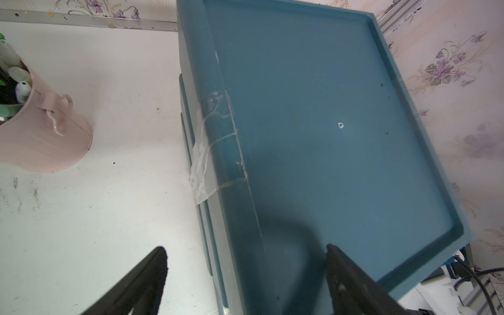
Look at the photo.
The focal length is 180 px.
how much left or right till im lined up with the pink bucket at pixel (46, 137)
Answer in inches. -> Left 8.6 inches
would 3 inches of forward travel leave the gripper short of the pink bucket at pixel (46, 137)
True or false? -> True
